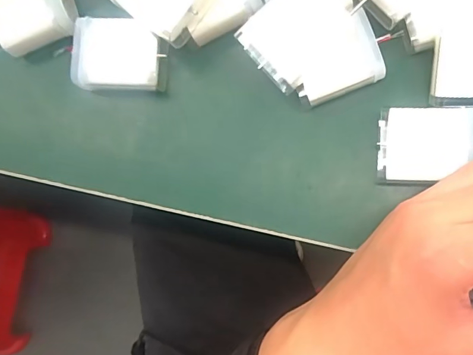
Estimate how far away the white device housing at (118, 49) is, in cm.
26.1
